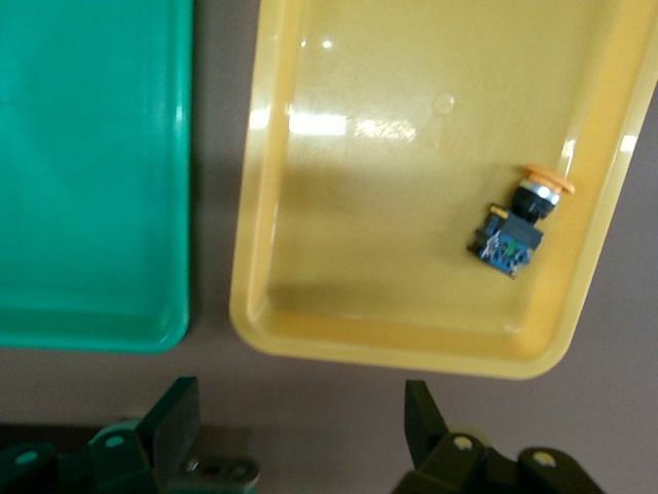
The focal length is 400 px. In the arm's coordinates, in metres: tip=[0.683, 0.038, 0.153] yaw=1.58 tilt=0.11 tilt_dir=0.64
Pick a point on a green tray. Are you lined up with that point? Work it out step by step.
Green tray: pixel (95, 72)
Going straight down, the gripper lands at: (302, 285)
Error right in the picture ≈ -0.136 m
Error up in the picture ≈ 0.156 m
Picture right, in the arm's axes = (cos(yaw), sin(yaw)) = (cos(1.58), sin(1.58)) = (-0.009, 1.000)
Picture up, in the arm's axes = (-sin(yaw), cos(yaw)) = (-1.000, -0.009)
Move = error right * picture right + error up * picture up = -0.136 * (-0.009, 1.000) + 0.156 * (-1.000, -0.009) = (-0.155, -0.137) m
Target = tip + move = (0.683, 0.038) + (-0.155, -0.137) = (0.528, -0.099) m
Distance to move = sqrt((-0.155)^2 + (-0.137)^2) = 0.207 m
Lined up (within 0.02 m)? 0.207 >= 0.02, so no
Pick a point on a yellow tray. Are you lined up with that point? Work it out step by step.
Yellow tray: pixel (401, 113)
Going straight down, the gripper lands at: (302, 285)
Error right in the picture ≈ 0.074 m
Error up in the picture ≈ 0.128 m
Picture right, in the arm's axes = (cos(yaw), sin(yaw)) = (cos(1.58), sin(1.58)) = (-0.009, 1.000)
Picture up, in the arm's axes = (-sin(yaw), cos(yaw)) = (-1.000, -0.009)
Move = error right * picture right + error up * picture up = 0.074 * (-0.009, 1.000) + 0.128 * (-1.000, -0.009) = (-0.129, 0.073) m
Target = tip + move = (0.683, 0.038) + (-0.129, 0.073) = (0.554, 0.111) m
Distance to move = sqrt((-0.129)^2 + 0.073^2) = 0.148 m
Lined up (within 0.02 m)? 0.148 >= 0.02, so no
